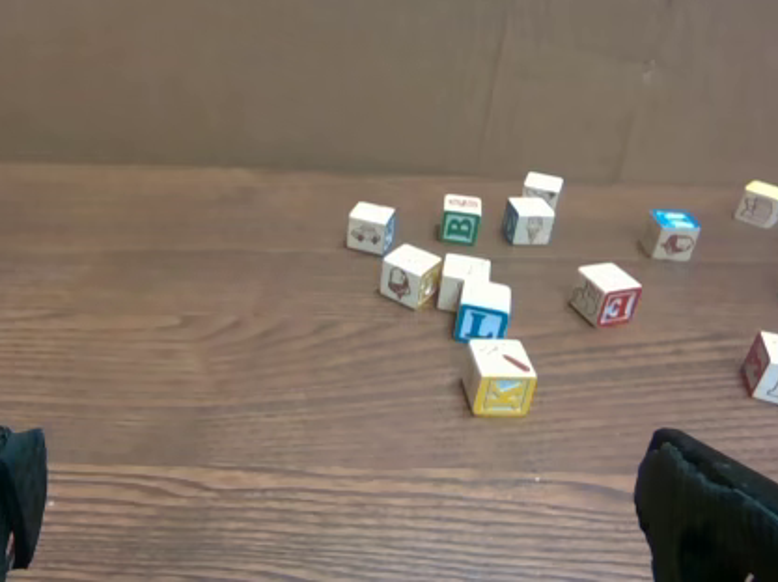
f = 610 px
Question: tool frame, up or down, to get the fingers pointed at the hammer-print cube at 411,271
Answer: down

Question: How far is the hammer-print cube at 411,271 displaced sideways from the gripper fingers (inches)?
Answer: right: 2.5in

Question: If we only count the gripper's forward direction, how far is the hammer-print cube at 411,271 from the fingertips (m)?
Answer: 0.288m

